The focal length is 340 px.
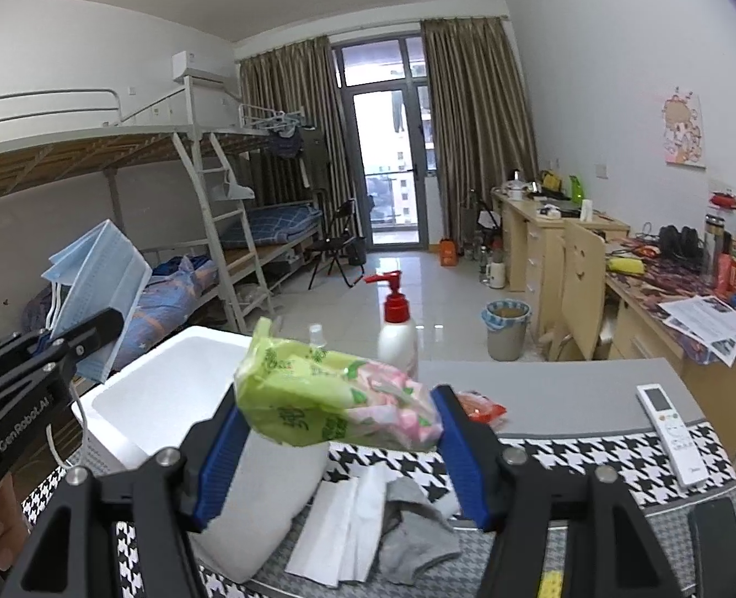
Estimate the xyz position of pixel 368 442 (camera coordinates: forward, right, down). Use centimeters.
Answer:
(10.0, 0.1, 4.5)

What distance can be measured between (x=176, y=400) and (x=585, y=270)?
3.650 feet

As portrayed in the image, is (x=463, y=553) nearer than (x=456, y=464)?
No

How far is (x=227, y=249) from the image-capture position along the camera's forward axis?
2.929 metres

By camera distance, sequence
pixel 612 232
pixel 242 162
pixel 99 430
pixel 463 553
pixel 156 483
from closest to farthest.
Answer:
pixel 156 483, pixel 99 430, pixel 463 553, pixel 612 232, pixel 242 162

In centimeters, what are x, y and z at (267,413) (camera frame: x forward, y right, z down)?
(9.7, -3.0, 3.5)

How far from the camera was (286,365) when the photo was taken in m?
0.102

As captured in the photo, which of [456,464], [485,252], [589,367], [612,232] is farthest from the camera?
[485,252]

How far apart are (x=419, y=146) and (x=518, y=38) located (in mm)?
1800

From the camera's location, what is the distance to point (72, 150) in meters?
1.090

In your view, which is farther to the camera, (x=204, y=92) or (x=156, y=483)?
(x=204, y=92)

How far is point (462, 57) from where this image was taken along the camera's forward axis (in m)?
2.848

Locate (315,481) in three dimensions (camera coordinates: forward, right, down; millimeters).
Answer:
(303, -51, 185)

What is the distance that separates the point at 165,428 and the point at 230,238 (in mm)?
3077

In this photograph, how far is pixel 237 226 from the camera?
3.212 metres

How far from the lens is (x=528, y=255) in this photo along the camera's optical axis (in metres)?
1.872

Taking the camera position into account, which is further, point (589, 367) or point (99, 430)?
point (589, 367)

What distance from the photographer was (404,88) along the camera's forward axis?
10.814 feet

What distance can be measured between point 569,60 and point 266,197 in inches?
141.87

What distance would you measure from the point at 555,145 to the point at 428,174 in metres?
1.534

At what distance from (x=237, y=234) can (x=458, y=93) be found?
272.6 centimetres

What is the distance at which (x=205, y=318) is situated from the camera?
2322mm

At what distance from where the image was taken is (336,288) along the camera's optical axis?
3013 millimetres
